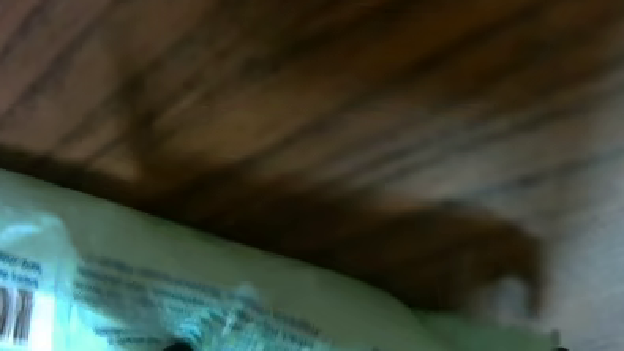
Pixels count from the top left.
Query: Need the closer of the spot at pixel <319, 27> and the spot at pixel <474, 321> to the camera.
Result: Closer: the spot at pixel <319, 27>
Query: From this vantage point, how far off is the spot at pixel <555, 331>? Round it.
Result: Approximately 10cm.
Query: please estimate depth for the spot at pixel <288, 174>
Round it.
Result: 9cm from the camera.
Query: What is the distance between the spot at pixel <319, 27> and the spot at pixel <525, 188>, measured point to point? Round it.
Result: Straight line: 4cm.
